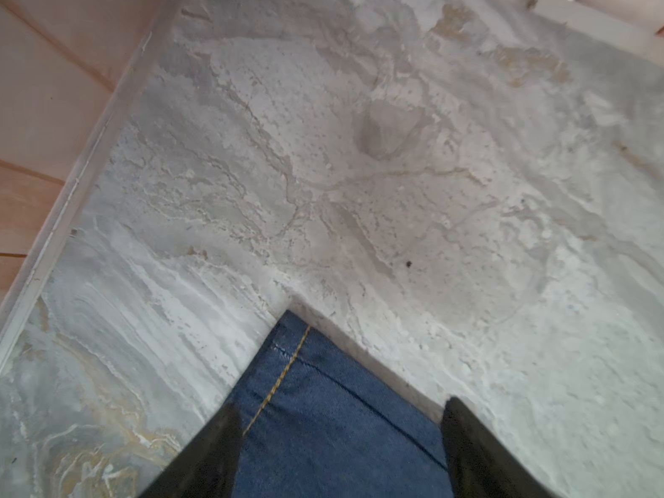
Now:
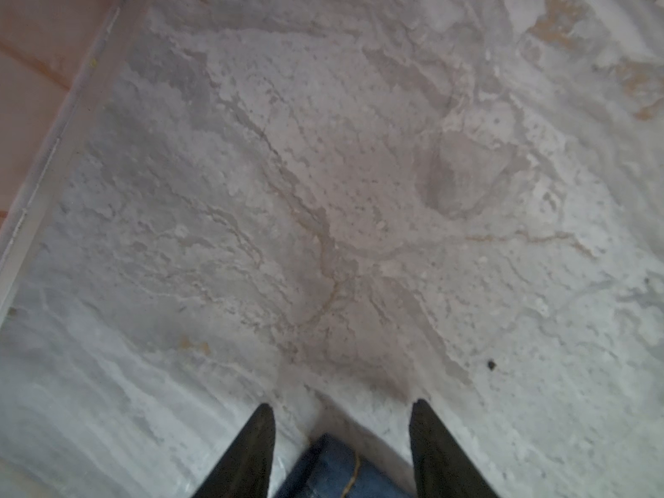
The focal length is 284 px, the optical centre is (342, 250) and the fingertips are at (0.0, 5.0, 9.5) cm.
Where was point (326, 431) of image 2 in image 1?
[288, 309]
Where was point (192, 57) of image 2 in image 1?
[200, 57]
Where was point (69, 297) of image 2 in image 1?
[112, 221]
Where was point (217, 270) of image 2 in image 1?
[214, 200]
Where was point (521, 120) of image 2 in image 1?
[427, 91]
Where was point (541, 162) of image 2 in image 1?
[442, 119]
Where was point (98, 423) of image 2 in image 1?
[128, 310]
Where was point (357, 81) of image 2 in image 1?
[312, 68]
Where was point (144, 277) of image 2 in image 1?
[164, 206]
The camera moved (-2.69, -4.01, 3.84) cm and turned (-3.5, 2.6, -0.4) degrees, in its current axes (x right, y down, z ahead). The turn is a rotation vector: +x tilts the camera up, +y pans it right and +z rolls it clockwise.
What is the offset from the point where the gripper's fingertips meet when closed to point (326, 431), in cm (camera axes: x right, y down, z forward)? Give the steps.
Match in image 1: (288, 309)
Lens distortion: small
Corrected for the turn = (288, 309) rotated by (3.5, -2.6, 0.4) degrees = (275, 291)
Shift in y = 291 - 431 = -140 px
Pixels from centre = 291 - 250 = 41 px
Depth = (focal length * move down - pixels from centre * move ahead) / shift = (284 * (-4.01) - 41 * 3.84) / (-140) = (-1138.84 - 157.44) / (-140) = -1296.28 / (-140) = 9.3 cm
Right of the camera ~ -0.5 cm
Down from the camera ~ 5.5 cm
From the fingertips = (right, down, depth) - fingertips = (-0.5, 5.5, 9.3) - (0.0, 5.0, 9.5) = (-0.5, 0.5, -0.2) cm
Between the fingers? yes
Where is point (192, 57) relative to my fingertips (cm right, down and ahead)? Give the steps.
Match in image 1: (200, 57)
Lens distortion: small, but non-square pixels can throw off triangulation
Depth by eye ~ 10.3 cm
Right of the camera ~ -5.4 cm
Down from the camera ~ -6.6 cm
From the fingertips = (right, down, depth) - fingertips = (-5.4, -6.6, 10.3) - (0.0, 5.0, 9.5) = (-5.4, -11.6, 0.8) cm
Between the fingers? no
